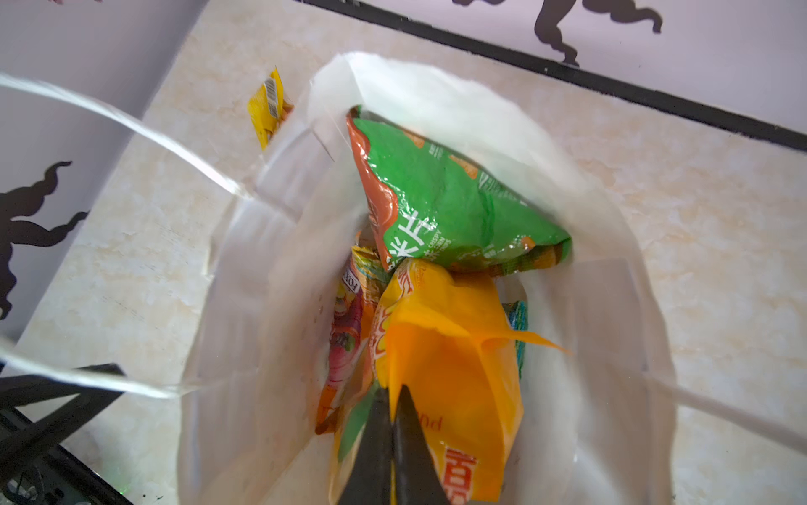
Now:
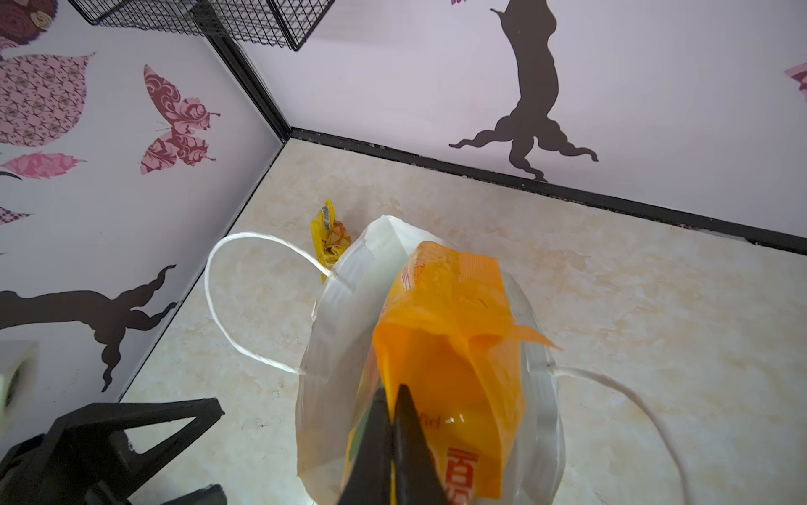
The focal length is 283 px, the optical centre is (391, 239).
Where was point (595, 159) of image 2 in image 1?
[658, 30]
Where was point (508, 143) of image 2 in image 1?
[539, 0]
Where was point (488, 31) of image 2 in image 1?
out of view
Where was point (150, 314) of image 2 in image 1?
[48, 227]
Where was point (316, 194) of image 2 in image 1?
[262, 68]
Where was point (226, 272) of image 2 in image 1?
[143, 173]
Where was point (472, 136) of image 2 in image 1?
out of view
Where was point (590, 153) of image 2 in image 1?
[654, 18]
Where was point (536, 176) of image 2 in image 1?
[566, 56]
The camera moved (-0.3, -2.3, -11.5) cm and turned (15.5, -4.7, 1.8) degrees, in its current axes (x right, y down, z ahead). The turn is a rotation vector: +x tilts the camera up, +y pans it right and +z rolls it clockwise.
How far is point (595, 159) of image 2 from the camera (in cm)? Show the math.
Same point in image 1: (658, 30)
Lens distortion: small, but non-square pixels can throw off triangulation
Depth ≈ 47.4 cm
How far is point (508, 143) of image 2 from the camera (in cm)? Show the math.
Same point in image 1: (539, 0)
Lens distortion: small, but non-square pixels can throw off triangulation
Depth ≈ 51.9 cm
